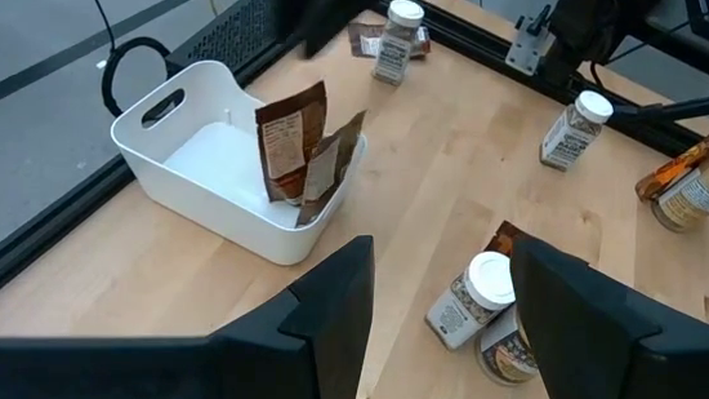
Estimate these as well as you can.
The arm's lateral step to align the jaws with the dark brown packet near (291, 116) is 10.5 centimeters left.
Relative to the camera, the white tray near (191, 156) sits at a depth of 43.8 centimeters.
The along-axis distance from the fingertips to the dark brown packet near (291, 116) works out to 25.4 centimeters.
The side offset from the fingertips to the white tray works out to 23.4 centimeters left.
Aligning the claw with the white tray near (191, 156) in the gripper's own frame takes 23.4 centimeters left and 6.4 centimeters down.
